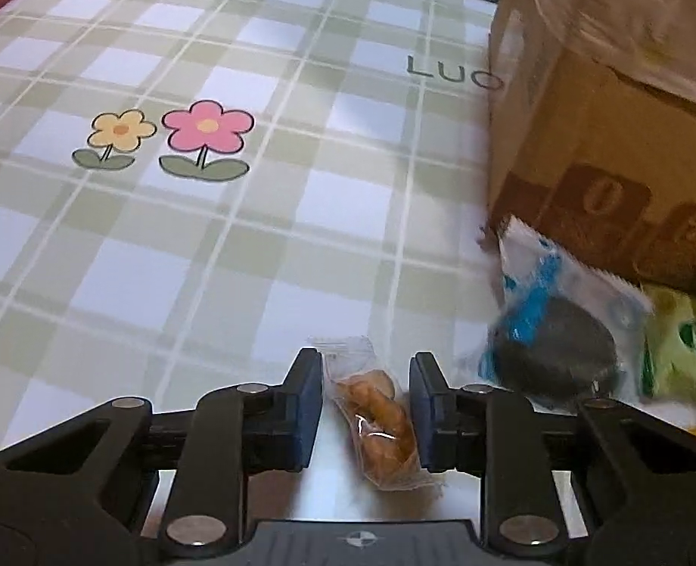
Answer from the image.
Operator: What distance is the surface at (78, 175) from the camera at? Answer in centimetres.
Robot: ~21.1 centimetres
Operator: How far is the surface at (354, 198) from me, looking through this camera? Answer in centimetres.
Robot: ~22.5 centimetres
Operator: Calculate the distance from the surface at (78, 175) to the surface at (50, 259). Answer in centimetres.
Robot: ~4.4 centimetres
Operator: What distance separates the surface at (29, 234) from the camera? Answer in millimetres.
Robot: ~189 millimetres
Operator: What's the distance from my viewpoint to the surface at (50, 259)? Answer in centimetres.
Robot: ~18.4 centimetres
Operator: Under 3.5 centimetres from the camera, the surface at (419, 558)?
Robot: nope
